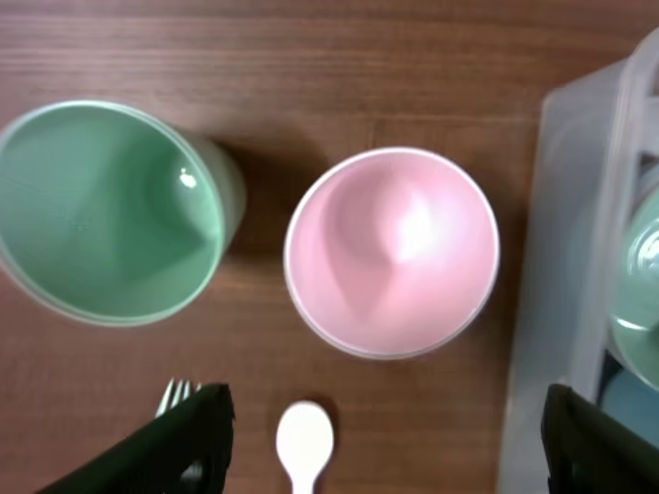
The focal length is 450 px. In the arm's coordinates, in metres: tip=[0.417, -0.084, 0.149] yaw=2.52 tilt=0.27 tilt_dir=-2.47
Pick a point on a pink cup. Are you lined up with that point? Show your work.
Pink cup: at (391, 255)
Where the gripper would land: (369, 256)
Offset right in the image ≈ 0.012 m
Offset up in the image ≈ 0.000 m
Image right, in the arm's axes = (cos(yaw), sin(yaw)) = (cos(2.52), sin(2.52)) = (-0.813, 0.582)
Image up, in the arm's axes = (-sin(yaw), cos(yaw)) = (-0.582, -0.813)
Move = offset right × image right + offset up × image up = 0.012 × (-0.813, 0.582) + 0.000 × (-0.582, -0.813) = (-0.010, 0.007) m
Target = tip + move = (0.417, -0.084) + (-0.010, 0.007) = (0.407, -0.077) m
Length of the move = √((-0.010)² + 0.007²) = 0.012 m
Lined up (within 0.02 m)? 0.012 < 0.02, so yes
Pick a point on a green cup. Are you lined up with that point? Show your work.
Green cup: at (110, 194)
Where the gripper would land: (369, 256)
Offset right in the image ≈ -0.117 m
Offset up in the image ≈ 0.035 m
Image right, in the arm's axes = (cos(yaw), sin(yaw)) = (cos(2.52), sin(2.52)) = (-0.813, 0.582)
Image up, in the arm's axes = (-sin(yaw), cos(yaw)) = (-0.582, -0.813)
Move = offset right × image right + offset up × image up = -0.117 × (-0.813, 0.582) + 0.035 × (-0.582, -0.813) = (0.075, -0.097) m
Target = tip + move = (0.417, -0.084) + (0.075, -0.097) = (0.492, -0.181) m
Length of the move = √(0.075² + (-0.097)²) = 0.123 m
Lined up (within 0.02 m)? 0.123 ≥ 0.02, so no
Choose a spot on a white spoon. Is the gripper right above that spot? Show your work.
White spoon: at (305, 441)
Where the gripper would land: (369, 256)
Offset right in the image ≈ -0.038 m
Offset up in the image ≈ -0.111 m
Image right, in the arm's axes = (cos(yaw), sin(yaw)) = (cos(2.52), sin(2.52)) = (-0.813, 0.582)
Image up, in the arm's axes = (-sin(yaw), cos(yaw)) = (-0.582, -0.813)
Move = offset right × image right + offset up × image up = -0.038 × (-0.813, 0.582) + (-0.111) × (-0.582, -0.813) = (0.095, 0.068) m
Target = tip + move = (0.417, -0.084) + (0.095, 0.068) = (0.512, -0.016) m
Length of the move = √(0.095² + 0.068²) = 0.117 m
Lined up (within 0.02 m)? 0.117 ≥ 0.02, so no
